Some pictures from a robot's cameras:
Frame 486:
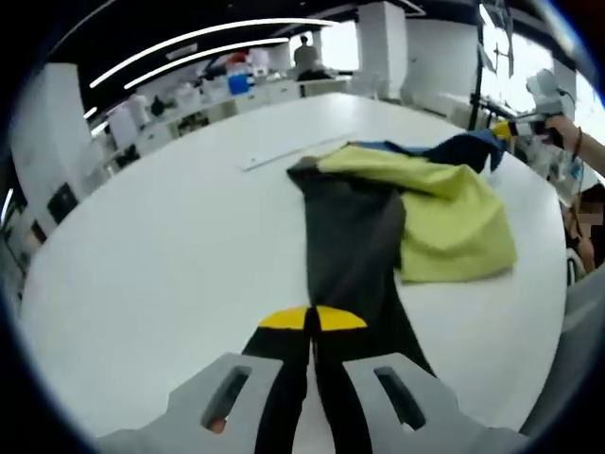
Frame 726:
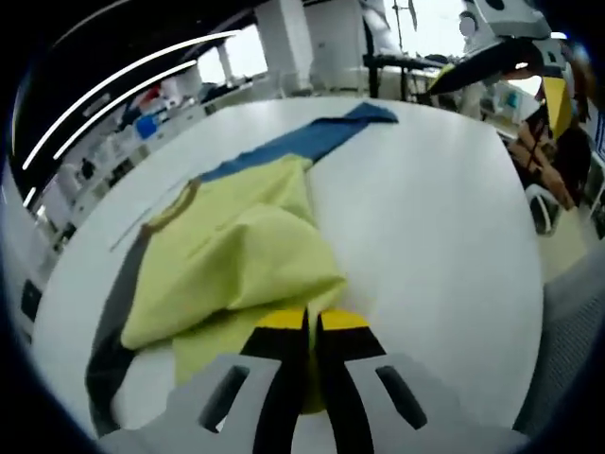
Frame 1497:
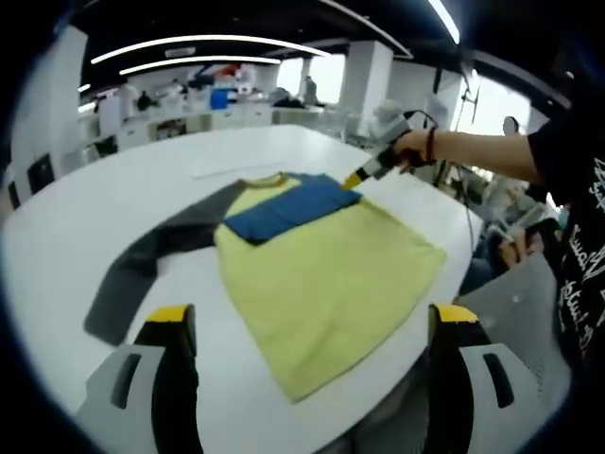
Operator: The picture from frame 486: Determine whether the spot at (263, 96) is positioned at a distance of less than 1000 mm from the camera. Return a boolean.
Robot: false
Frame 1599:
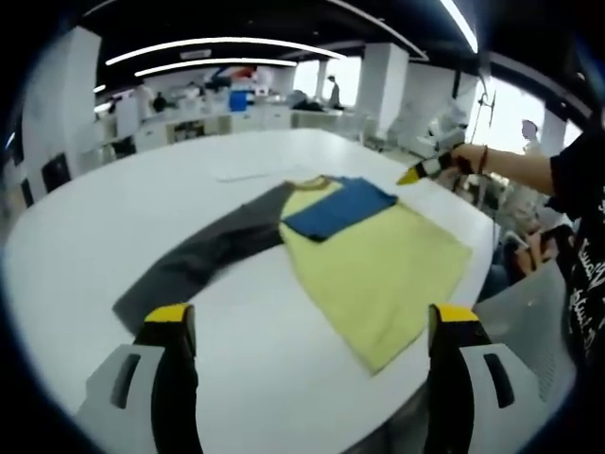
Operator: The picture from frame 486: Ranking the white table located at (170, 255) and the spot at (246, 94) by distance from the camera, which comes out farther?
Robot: the spot at (246, 94)
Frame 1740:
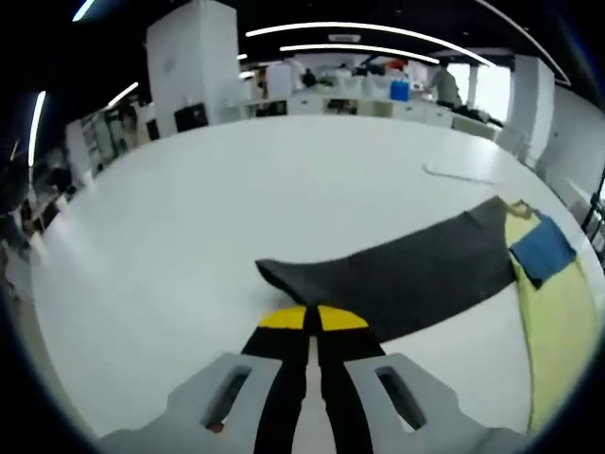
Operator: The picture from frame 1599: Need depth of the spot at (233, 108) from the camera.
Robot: 1974 mm
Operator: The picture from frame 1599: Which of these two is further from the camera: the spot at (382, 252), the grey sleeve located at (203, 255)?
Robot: the spot at (382, 252)
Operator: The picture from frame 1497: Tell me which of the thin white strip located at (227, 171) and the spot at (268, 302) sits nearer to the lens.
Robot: the spot at (268, 302)
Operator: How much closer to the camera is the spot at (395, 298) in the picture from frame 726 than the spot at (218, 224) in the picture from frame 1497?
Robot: 208 mm
